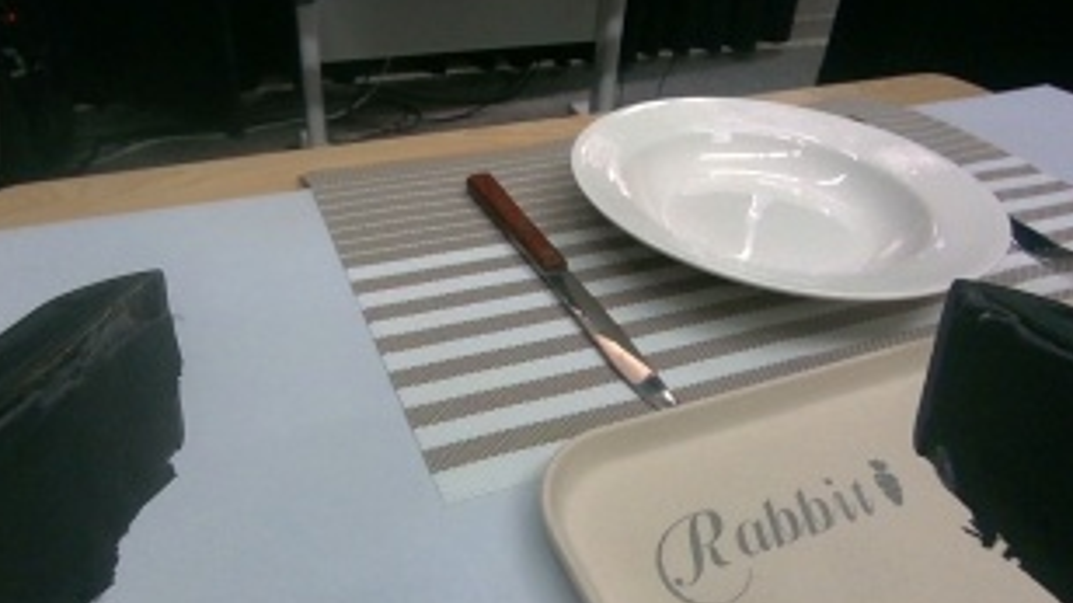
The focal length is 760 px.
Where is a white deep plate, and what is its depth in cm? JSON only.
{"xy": [782, 196], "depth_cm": 43.2}
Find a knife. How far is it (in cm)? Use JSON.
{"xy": [545, 259], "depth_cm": 36.7}
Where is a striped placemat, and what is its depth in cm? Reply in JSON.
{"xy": [506, 381], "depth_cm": 30.7}
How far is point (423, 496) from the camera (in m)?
0.26
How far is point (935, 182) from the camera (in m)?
0.40
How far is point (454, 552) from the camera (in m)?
0.24
